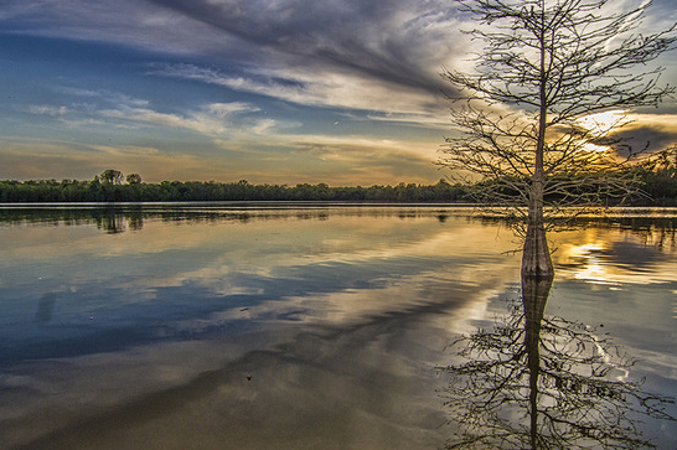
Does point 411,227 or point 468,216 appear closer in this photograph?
point 411,227

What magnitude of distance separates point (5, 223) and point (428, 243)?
3919cm

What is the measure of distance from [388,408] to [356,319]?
425cm

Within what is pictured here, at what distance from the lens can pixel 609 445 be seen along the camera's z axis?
14.9 feet

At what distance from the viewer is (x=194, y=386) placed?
6.37 metres

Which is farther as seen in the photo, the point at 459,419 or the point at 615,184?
the point at 615,184

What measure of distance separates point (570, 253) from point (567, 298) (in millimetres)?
11518

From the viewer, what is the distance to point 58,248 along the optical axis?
76.7 ft

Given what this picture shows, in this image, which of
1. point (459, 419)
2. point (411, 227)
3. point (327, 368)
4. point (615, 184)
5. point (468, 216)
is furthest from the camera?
point (468, 216)

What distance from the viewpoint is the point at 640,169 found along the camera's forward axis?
40.8 feet

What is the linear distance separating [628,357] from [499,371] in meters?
2.49

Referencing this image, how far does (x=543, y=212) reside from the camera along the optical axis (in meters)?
14.1

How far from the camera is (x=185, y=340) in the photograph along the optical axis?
8.50 metres

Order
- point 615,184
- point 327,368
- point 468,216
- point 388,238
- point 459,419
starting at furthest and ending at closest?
1. point 468,216
2. point 388,238
3. point 615,184
4. point 327,368
5. point 459,419

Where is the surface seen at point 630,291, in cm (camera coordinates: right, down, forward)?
(856, 199, 1215)

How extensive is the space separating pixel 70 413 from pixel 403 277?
1128 cm

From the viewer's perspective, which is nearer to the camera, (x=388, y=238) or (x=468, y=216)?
(x=388, y=238)

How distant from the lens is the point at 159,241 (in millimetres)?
27022

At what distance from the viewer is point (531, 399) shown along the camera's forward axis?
563 cm

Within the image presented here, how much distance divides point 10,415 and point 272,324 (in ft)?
15.8

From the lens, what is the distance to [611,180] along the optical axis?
1227 cm

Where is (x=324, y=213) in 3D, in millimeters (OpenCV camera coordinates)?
(-1984, -1396, 64448)

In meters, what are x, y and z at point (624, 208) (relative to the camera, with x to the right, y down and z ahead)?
(52.16, -2.68, 76.69)
